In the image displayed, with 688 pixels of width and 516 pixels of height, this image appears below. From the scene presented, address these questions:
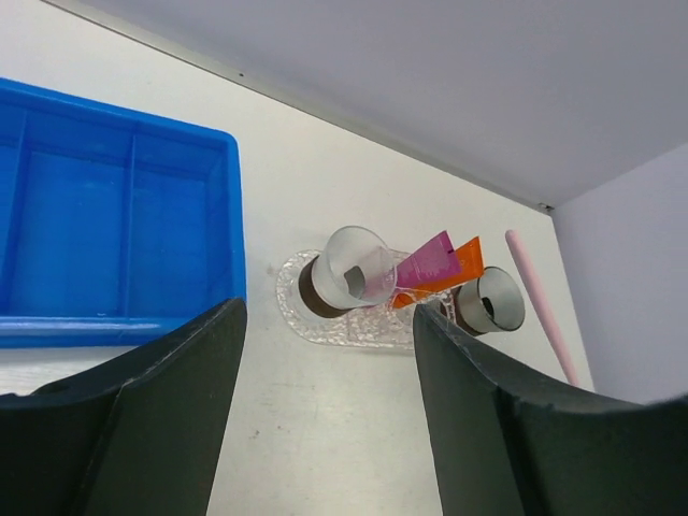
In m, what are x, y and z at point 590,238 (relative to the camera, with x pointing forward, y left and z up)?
(0.851, -0.505, 0.050)

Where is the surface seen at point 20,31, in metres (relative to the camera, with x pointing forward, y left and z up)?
(0.432, 0.331, 0.239)

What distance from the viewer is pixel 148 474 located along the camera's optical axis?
7.9 cm

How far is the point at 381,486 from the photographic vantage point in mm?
460

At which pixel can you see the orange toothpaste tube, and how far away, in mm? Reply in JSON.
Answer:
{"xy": [460, 267], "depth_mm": 416}

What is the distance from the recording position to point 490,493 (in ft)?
0.24

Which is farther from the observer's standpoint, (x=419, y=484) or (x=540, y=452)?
(x=419, y=484)

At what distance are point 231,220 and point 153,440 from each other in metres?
0.32

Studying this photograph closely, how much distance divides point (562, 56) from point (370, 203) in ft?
1.08

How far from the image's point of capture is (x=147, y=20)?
0.52 m

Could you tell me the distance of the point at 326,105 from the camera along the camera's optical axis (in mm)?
645

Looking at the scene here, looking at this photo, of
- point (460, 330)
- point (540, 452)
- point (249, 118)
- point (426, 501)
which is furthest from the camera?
point (249, 118)

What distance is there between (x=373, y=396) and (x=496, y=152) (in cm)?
50.7

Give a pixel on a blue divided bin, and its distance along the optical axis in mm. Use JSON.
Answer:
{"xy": [106, 205], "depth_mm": 410}

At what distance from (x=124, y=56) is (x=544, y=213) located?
2.730ft

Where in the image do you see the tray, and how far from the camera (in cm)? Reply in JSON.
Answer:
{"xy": [355, 328], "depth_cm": 51.7}

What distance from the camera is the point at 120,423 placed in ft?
0.23

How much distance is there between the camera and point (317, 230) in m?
0.54

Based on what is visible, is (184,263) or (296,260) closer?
(184,263)

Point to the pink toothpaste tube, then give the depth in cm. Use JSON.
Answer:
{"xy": [430, 258], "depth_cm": 43.9}

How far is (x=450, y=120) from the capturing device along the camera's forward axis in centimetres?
68.9
